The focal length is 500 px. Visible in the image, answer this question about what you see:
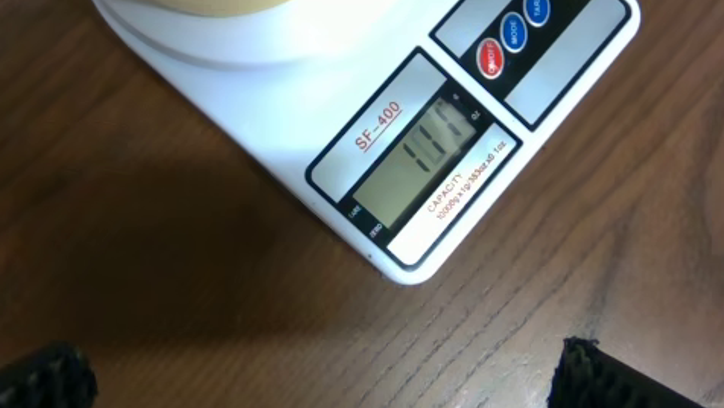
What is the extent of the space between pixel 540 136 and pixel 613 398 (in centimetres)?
12.9

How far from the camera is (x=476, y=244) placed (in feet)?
0.664

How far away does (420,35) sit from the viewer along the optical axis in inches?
7.52

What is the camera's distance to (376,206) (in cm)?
18.4

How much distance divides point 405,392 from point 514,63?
0.134 m

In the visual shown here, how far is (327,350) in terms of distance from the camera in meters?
0.193

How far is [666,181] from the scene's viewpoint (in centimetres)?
21.1

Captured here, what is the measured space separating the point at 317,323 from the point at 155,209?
8.0cm

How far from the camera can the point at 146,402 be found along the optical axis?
18.5cm

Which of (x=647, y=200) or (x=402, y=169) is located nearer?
(x=402, y=169)

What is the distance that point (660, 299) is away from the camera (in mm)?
204

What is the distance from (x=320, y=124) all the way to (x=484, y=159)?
2.52 inches

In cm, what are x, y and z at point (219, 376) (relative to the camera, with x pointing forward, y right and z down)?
(18.8, -5.5, 6.7)

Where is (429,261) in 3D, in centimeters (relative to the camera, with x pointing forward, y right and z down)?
(18.5, 2.5, 2.1)

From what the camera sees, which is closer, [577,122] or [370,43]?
[370,43]

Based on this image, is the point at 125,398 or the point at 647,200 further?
the point at 647,200

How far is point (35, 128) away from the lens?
19.7cm

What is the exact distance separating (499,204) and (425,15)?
8.0 centimetres

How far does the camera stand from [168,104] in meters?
0.202

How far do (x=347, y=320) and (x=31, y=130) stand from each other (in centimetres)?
15.4

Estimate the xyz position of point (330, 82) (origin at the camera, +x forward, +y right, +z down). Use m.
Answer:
(0.185, -0.012, -0.045)
